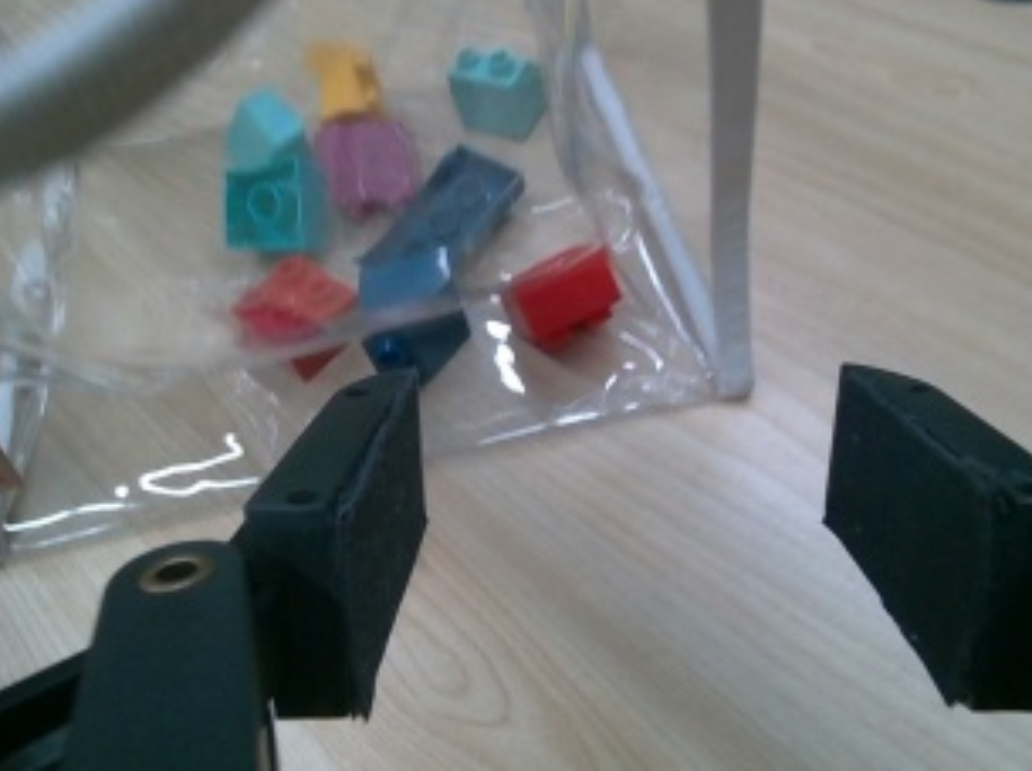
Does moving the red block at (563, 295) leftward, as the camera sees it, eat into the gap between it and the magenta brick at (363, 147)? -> yes
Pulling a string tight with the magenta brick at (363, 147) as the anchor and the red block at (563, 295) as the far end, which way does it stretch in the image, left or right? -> right
